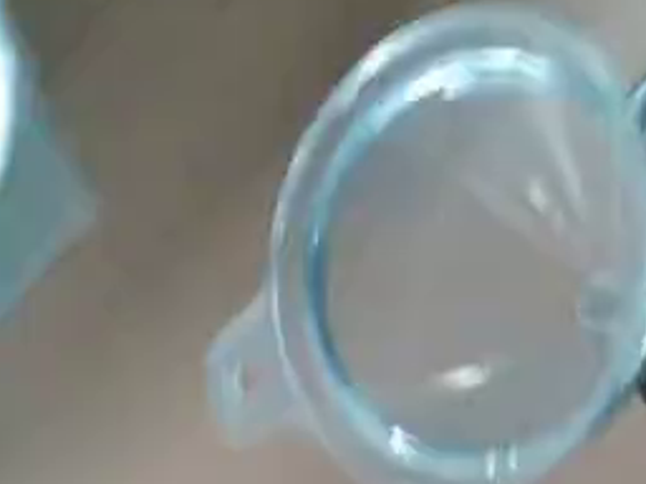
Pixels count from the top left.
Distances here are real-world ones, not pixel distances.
Q1. Distance from pixel (563, 286) to pixel (627, 119)?
A1. approximately 3.2 cm

Q2. Give the depth of pixel (563, 286) relative to the camera.
A2. approximately 17.9 cm

Q3. Depth order question: does pixel (127, 104) come after pixel (627, 119) going away from the camera? (Y/N)
A3. Y

Q4. Find the distance between pixel (531, 412) and the camera.
A4. approximately 17.8 cm

